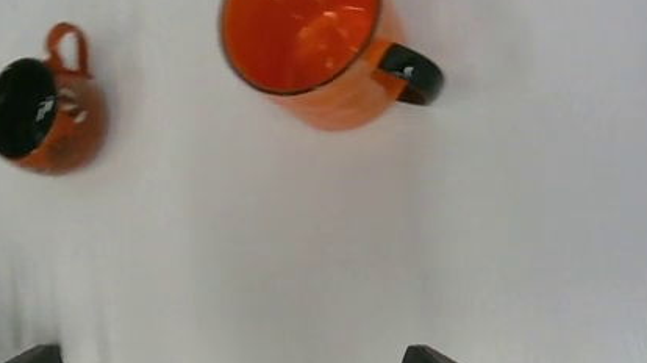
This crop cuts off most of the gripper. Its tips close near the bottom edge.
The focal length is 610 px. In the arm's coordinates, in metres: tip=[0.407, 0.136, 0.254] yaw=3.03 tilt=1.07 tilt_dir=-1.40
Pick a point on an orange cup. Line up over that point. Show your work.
Orange cup: pixel (307, 24)
Where the gripper would land: (417, 354)
Offset right in the picture ≈ -0.054 m
Offset up in the picture ≈ 0.202 m
Picture right, in the arm's axes = (cos(yaw), sin(yaw)) = (cos(3.03), sin(3.03)) = (-0.994, 0.111)
Picture up, in the arm's axes = (-sin(yaw), cos(yaw)) = (-0.111, -0.994)
Move = offset right × picture right + offset up × picture up = -0.054 × (-0.994, 0.111) + 0.202 × (-0.111, -0.994) = (0.031, -0.207) m
New position = tip + move = (0.407, 0.136) + (0.031, -0.207) = (0.438, -0.071) m
Length of the move = √(0.031² + (-0.207)²) = 0.209 m
Lined up to begin with (within 0.02 m)? 0.209 ≥ 0.02, so no
